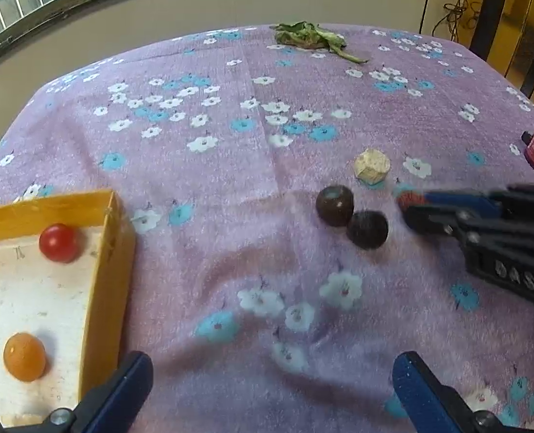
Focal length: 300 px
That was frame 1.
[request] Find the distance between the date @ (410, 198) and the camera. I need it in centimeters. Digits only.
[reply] 19.3
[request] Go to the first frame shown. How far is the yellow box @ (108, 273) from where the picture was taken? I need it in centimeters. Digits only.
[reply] 14.9
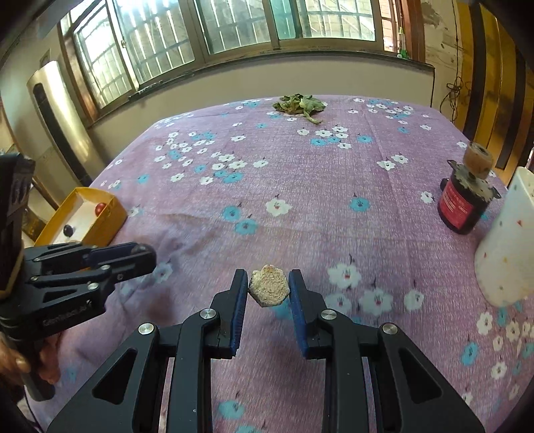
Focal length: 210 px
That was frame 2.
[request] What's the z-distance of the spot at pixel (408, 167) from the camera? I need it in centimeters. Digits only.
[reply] 22.2
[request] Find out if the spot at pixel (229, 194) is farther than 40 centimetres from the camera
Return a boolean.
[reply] false
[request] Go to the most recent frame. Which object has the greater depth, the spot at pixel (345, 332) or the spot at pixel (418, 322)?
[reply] spot at pixel (418, 322)
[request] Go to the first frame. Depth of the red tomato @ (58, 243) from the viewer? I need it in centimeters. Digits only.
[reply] 17.0
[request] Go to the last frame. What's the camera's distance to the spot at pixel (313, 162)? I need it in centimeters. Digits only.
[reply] 25.8
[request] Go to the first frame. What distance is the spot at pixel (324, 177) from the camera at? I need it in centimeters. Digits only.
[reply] 22.3
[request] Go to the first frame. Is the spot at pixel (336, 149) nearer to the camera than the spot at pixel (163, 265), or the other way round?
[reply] spot at pixel (163, 265)
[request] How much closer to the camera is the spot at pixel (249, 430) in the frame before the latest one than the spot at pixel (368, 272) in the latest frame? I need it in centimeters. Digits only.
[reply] 2.9
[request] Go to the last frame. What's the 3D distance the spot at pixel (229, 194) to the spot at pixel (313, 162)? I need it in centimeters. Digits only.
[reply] 11.7
